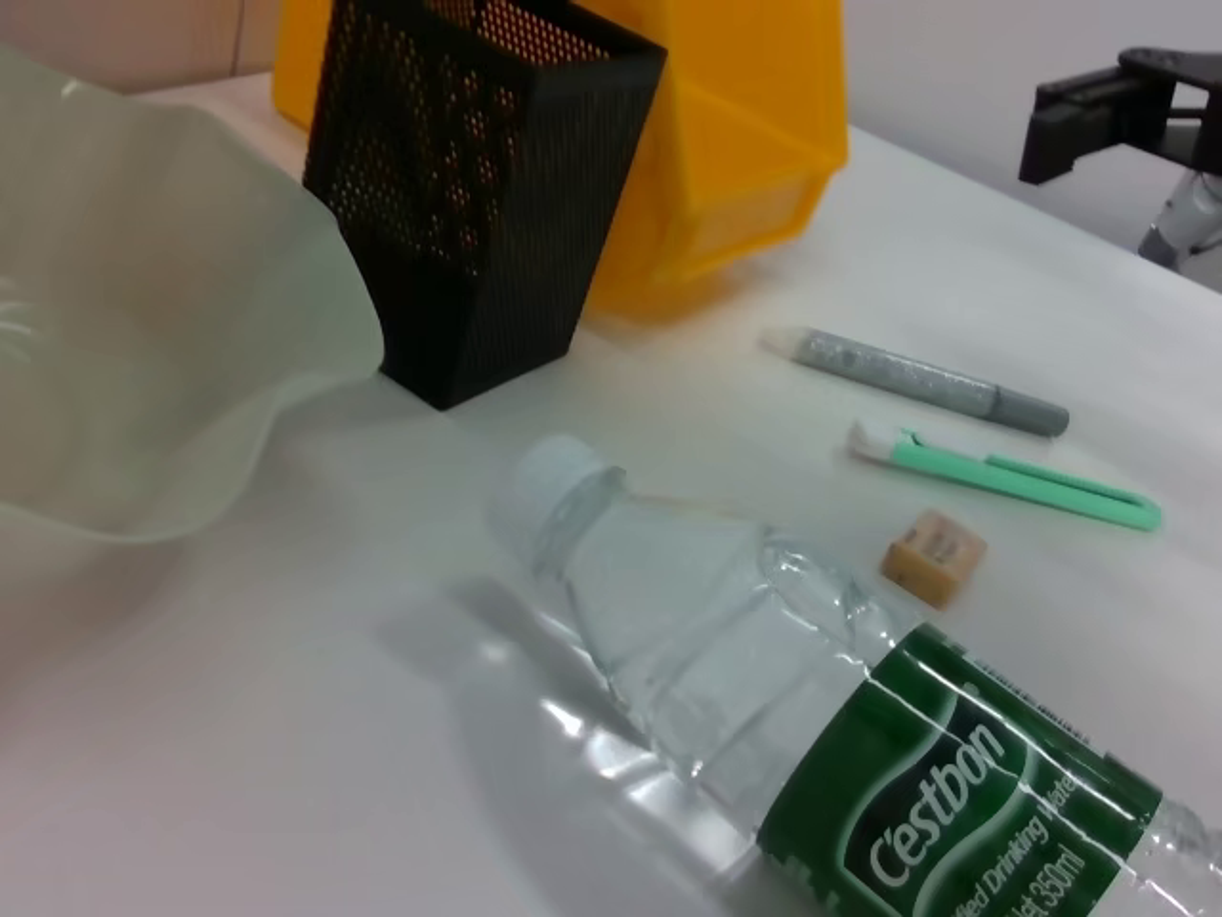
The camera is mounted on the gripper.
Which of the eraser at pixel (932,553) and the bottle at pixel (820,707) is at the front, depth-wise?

the bottle

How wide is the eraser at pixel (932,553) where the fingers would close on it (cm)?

2.3 cm

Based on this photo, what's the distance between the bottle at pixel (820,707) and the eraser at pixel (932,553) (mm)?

140 mm

